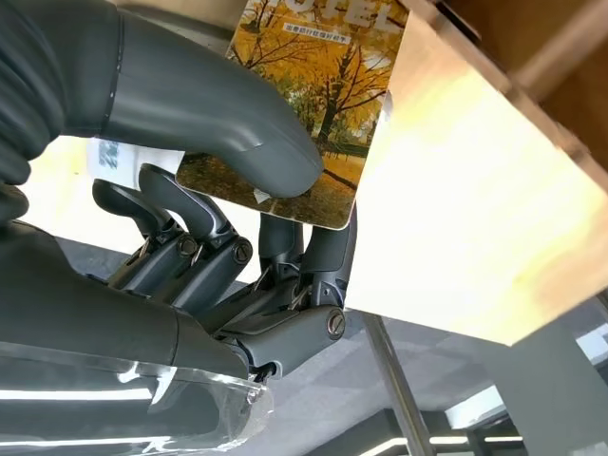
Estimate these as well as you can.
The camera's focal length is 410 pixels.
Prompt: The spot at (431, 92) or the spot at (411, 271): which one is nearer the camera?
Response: the spot at (431, 92)

